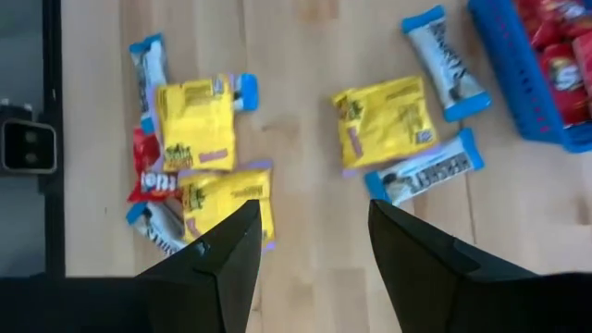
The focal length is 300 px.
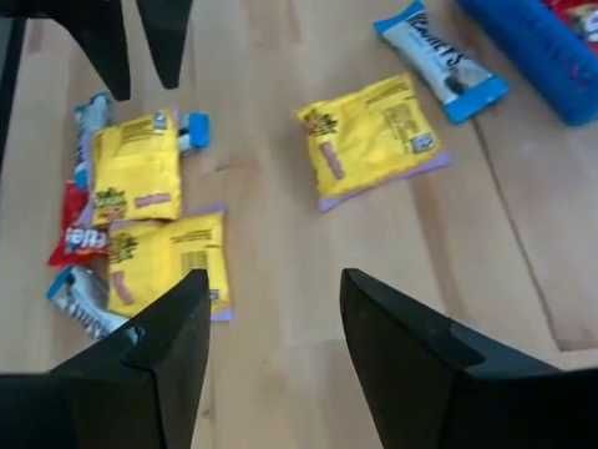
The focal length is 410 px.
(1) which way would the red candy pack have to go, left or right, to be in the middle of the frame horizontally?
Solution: right
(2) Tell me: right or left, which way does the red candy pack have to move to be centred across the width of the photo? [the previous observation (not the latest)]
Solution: left
